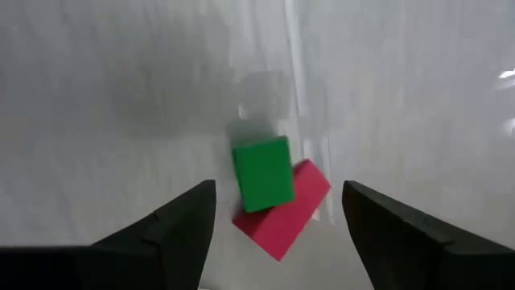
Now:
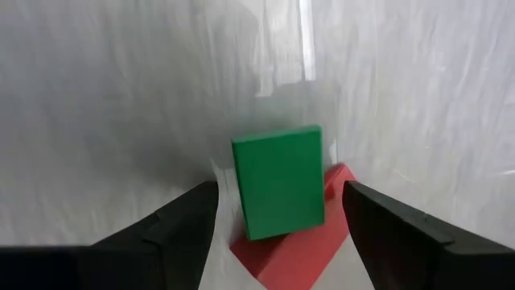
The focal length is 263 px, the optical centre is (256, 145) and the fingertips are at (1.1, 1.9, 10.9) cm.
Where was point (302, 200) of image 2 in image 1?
[278, 183]
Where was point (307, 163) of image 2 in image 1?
[279, 159]
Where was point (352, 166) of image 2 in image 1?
[314, 160]
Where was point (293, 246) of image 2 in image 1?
[276, 215]
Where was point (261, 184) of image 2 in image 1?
[251, 173]
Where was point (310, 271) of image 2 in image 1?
[288, 230]
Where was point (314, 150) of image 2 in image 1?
[282, 151]
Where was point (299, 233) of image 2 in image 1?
[280, 205]
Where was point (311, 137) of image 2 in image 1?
[279, 143]
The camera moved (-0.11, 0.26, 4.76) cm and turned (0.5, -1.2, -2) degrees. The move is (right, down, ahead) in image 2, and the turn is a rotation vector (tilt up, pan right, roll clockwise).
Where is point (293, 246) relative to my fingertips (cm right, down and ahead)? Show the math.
In image 1: (276, 215)
Lens distortion: small
Without the rotation = (276, 215) rotated by (-0.5, 1.2, 2) degrees = (279, 218)
Parallax in y = 218 − 246 = -28 px
Pixels from centre = 218 − 145 = 73 px
Depth = (focal length × move down − pixels from centre × move ahead) ÷ parallax = (263 × 0.26 − 73 × 4.76) ÷ (-28) = (68.38 − 347.48) ÷ (-28) = -279.1 ÷ (-28) = 10.0 cm
Right of the camera = (x − centre x) × depth ÷ focal length = (293 − 256) × 10.0 ÷ 263 = 1.4 cm
Down from the camera = (y − centre y) × depth ÷ focal length = (246 − 145) × 10.0 ÷ 263 = 3.8 cm
From the fingertips = (right, down, depth) − fingertips = (1.4, 3.8, 10.0) − (1.1, 1.9, 10.9) = (0.3, 1.9, -0.9) cm
If I closed now, would that point be between the fingertips? maybe
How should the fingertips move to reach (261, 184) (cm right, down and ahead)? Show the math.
In image 1: (251, 173)
Lens distortion: small
Without the rotation = (251, 173) rotated by (-0.5, 1.2, 2) degrees = (255, 175)
Parallax in y = 175 − 184 = -9 px, too small to triangulate
Depth by eye ≈ 9.1 cm
Right of the camera = (x − centre x) × depth ÷ focal length = (261 − 256) × 9.1 ÷ 263 = 0.2 cm
Down from the camera = (y − centre y) × depth ÷ focal length = (184 − 145) × 9.1 ÷ 263 = 1.3 cm
From the fingertips = (right, down, depth) − fingertips = (0.2, 1.3, 9.1) − (1.1, 1.9, 10.9) = (-0.9, -0.6, -1.8) cm
If I closed now, would that point be between the fingertips? maybe
